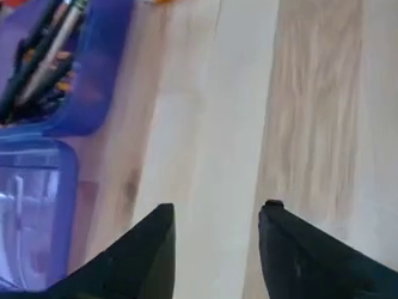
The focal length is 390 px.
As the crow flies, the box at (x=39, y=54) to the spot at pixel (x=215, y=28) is 17.6 cm.
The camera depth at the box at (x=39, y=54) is 33.4 cm.
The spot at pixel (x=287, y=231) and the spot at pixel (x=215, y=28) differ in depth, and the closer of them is the spot at pixel (x=287, y=231).
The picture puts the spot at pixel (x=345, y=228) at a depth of 15.8 cm.
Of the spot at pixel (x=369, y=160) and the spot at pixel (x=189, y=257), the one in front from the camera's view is the spot at pixel (x=369, y=160).
